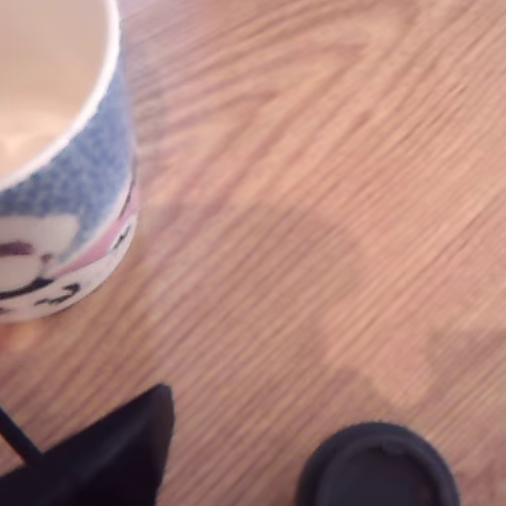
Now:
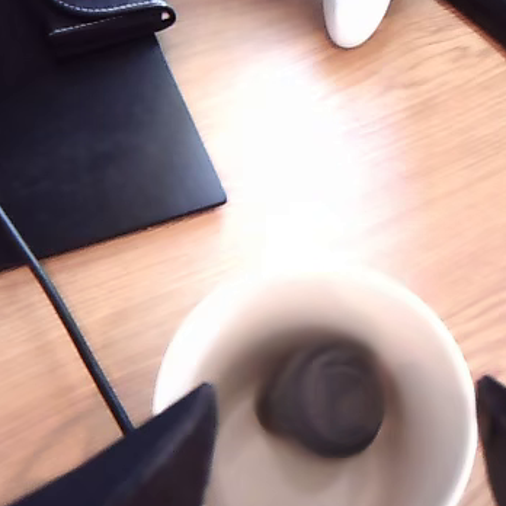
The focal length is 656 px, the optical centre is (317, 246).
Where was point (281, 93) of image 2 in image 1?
out of view
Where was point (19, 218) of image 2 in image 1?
out of view
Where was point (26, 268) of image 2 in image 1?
out of view
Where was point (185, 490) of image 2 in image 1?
on the gripper
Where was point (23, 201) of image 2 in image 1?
out of view
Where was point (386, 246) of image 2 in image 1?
out of view
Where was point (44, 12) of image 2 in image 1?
out of view
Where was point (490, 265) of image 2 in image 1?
out of view
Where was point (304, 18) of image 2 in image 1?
out of view
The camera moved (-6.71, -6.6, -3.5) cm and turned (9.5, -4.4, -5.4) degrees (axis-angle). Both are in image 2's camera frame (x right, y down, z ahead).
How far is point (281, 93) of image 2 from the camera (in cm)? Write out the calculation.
In image 1: out of view, so can't triangulate
Depth ≈ 33.1 cm
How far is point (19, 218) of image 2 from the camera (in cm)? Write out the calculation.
In image 1: out of view, so can't triangulate
Depth ≈ 27.6 cm
